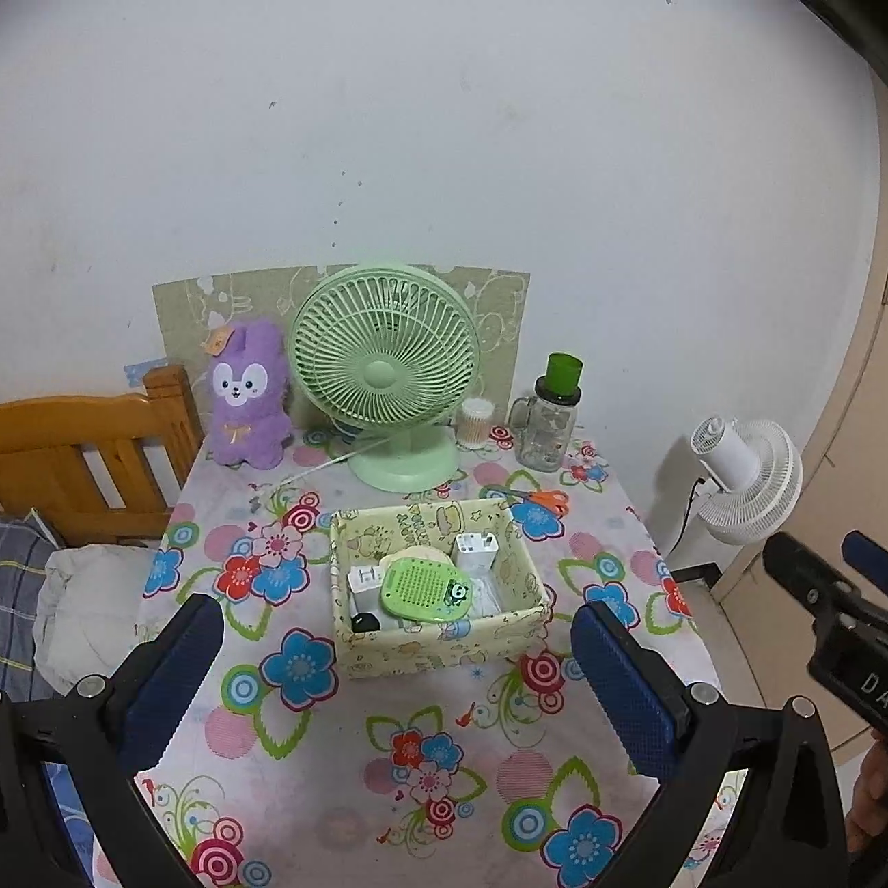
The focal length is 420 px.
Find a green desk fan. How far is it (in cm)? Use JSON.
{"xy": [383, 346], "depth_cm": 41.8}
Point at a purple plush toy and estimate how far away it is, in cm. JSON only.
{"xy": [251, 427], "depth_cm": 60.1}
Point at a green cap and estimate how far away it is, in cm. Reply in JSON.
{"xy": [561, 374], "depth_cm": 54.9}
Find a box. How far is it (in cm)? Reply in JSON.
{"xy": [368, 535], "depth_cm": 46.2}
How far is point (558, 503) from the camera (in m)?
0.597
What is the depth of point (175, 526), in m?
0.545
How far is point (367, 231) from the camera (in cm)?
52.7
